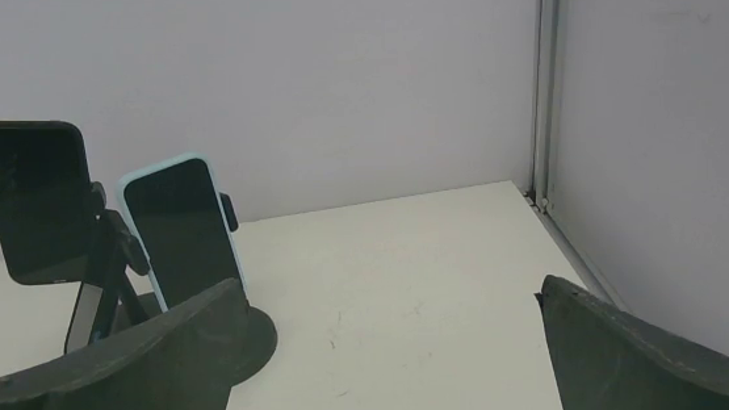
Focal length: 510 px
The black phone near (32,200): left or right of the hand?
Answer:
left
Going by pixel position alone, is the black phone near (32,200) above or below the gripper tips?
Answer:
above
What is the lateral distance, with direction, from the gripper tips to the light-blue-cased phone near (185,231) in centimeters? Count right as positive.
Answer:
-17.3
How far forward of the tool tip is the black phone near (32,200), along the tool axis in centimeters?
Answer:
21.3
